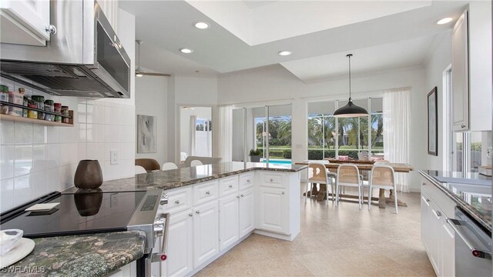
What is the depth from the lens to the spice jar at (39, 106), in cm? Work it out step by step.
Edges: (37, 95), (37, 118)
Real span parallel to the image plane ~ 12.9 cm
Span in the image = 118 - 95 = 23 px
Focal length ~ 240 px
Distance from the camera = focal length * real span / span in the image = 240 * 12.9 / 23 = 134.6 cm
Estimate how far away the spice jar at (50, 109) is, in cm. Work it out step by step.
Edges: (48, 99), (49, 120)
Real span parallel to the image plane ~ 12.5 cm
Span in the image = sqrt((49 - 48)**2 + (120 - 99)**2) = 21 px
Distance from the camera = focal length * real span / span in the image = 240 * 12.5 / 21 = 142.9 cm
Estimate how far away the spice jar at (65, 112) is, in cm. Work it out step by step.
Edges: (64, 105), (66, 123)
Real span parallel to the image plane ~ 11.6 cm
Span in the image = sqrt((66 - 64)**2 + (123 - 105)**2) = 18 px
Distance from the camera = focal length * real span / span in the image = 240 * 11.6 / 18 = 154.7 cm
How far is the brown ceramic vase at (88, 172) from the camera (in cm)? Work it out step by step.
Edges: (88, 159), (88, 189)
Real span parallel to the image plane ~ 21.1 cm
Span in the image = 189 - 159 = 30 px
Distance from the camera = focal length * real span / span in the image = 240 * 21.1 / 30 = 168.8 cm
